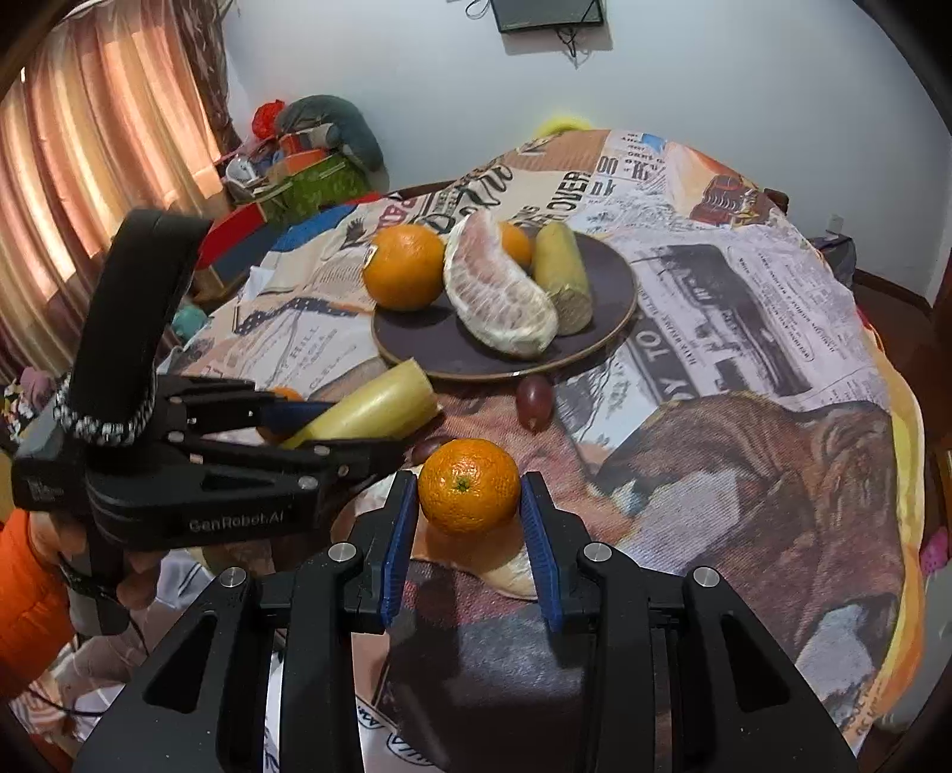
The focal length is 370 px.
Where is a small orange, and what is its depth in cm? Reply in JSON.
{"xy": [467, 487], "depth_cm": 10.6}
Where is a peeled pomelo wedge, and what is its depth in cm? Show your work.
Position in the image: (497, 301)
Opposite edges: (459, 316), (523, 271)
Apparent size = sqrt((523 - 459)^2 + (316 - 271)^2) = 78 px
Real size ≈ 4.9 cm
Depth = focal length * real size / apparent size = 370 * 4.9 / 78 = 23.2 cm
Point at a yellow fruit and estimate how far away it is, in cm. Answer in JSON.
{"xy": [517, 242], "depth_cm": 24.9}
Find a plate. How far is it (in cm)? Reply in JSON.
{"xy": [431, 336], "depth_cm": 25.5}
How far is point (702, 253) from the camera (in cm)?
25.3
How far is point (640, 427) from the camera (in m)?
0.164
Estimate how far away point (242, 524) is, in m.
0.093
